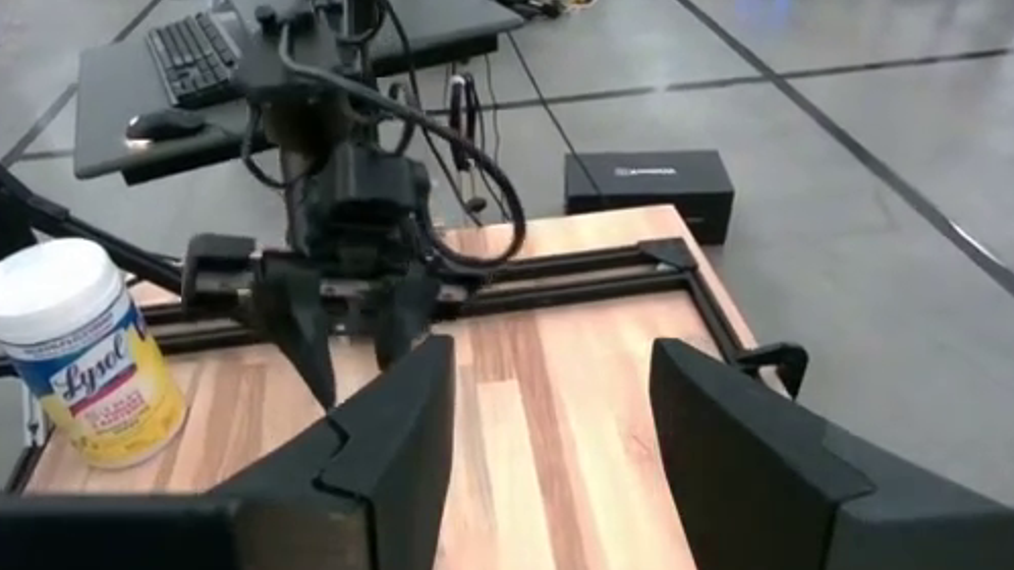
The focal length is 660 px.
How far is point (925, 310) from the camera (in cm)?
200.3
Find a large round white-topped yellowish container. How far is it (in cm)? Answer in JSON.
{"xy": [53, 302], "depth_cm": 53.7}
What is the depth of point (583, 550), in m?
0.563
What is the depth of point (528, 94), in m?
3.262
